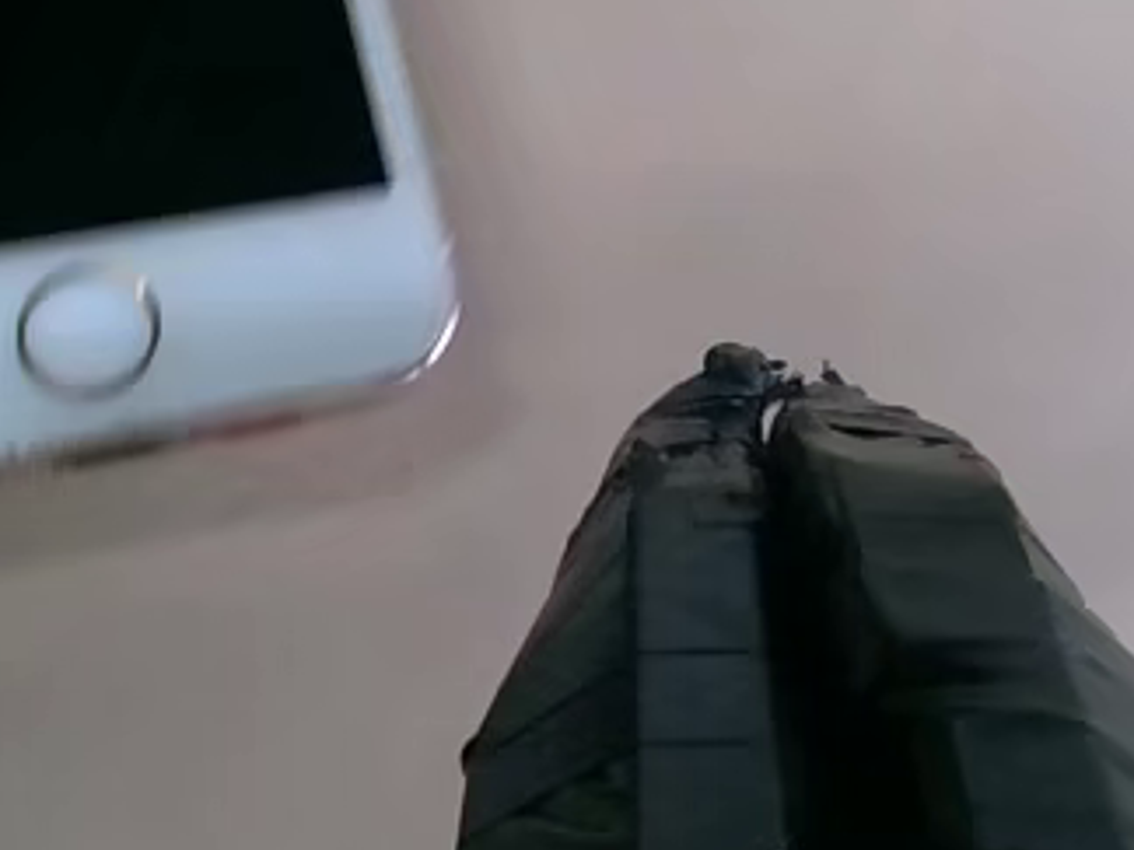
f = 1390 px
- In this picture, how far from the camera is the home button located at (89,330)?
- 4 inches or so.
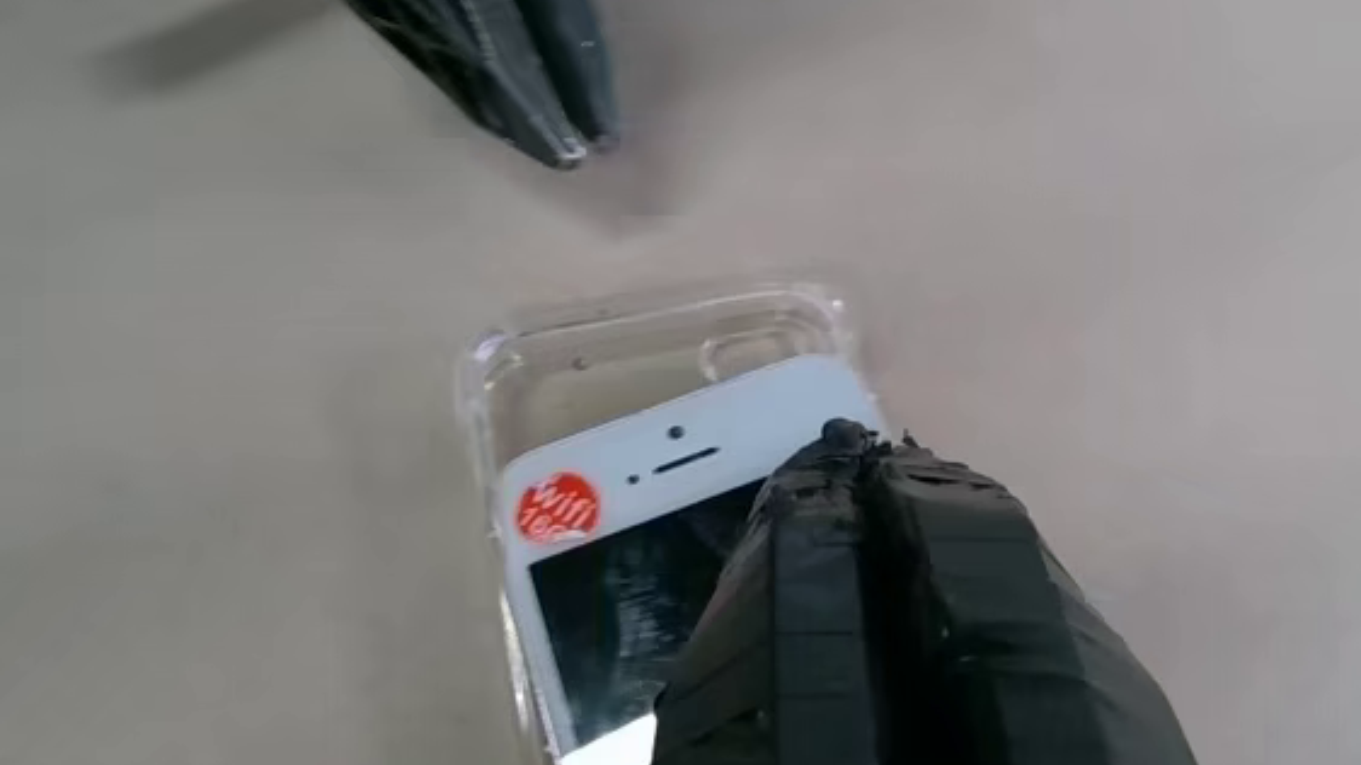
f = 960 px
- In this picture, how far from the camera is the phone located at (621,516)?
- 5 inches or so.
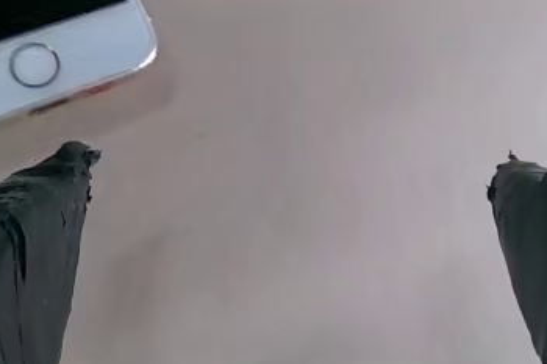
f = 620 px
- In this picture, how far from the camera is the home button located at (33,61)?
- 5 inches or so.
